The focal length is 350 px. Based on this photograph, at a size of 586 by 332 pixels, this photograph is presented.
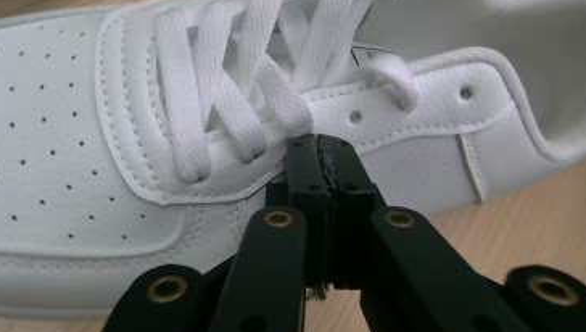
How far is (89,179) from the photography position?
3.90 inches

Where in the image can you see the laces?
[282, 100]

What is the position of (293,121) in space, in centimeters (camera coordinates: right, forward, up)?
(0.0, 10.7, 1.4)

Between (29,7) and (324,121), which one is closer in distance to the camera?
(324,121)

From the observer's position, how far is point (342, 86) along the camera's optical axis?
0.372 feet

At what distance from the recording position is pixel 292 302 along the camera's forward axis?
0.054 metres

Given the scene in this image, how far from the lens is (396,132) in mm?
117

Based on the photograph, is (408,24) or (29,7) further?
(29,7)

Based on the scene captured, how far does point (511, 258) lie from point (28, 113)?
240 mm

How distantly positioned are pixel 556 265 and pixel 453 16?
182mm

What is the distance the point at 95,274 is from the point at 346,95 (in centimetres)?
9.4

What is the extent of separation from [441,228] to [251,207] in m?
0.125

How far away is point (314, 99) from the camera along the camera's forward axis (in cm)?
11.1

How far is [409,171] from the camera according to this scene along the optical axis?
12.6 cm

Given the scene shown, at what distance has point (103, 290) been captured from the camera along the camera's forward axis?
10.4 centimetres

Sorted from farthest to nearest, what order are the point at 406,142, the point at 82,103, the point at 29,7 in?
the point at 29,7 → the point at 406,142 → the point at 82,103

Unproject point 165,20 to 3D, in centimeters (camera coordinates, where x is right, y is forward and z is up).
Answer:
(-3.7, 9.8, 4.2)

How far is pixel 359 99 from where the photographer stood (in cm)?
11.3
